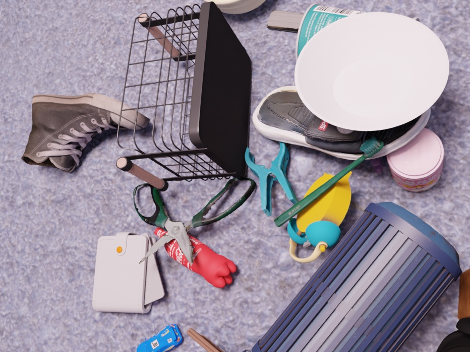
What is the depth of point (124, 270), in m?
0.674
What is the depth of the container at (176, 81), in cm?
66.7
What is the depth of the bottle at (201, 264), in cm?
66.8
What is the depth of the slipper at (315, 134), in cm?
61.1
